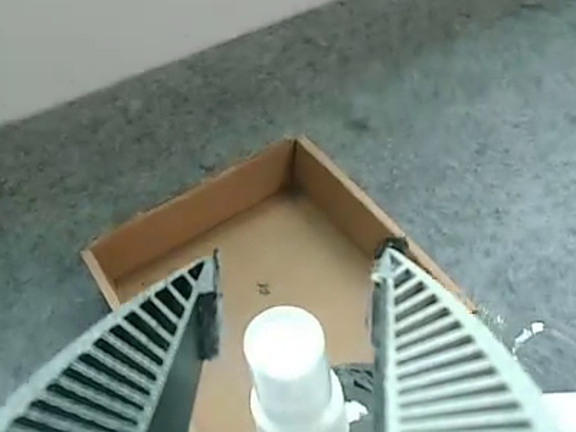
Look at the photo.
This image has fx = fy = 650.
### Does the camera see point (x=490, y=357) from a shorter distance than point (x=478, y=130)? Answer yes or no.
yes

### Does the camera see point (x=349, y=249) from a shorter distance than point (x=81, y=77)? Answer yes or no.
yes

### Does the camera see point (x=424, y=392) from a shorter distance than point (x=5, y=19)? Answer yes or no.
yes

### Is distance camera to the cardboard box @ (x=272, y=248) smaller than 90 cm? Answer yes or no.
yes

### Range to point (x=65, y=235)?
approx. 42.1 cm

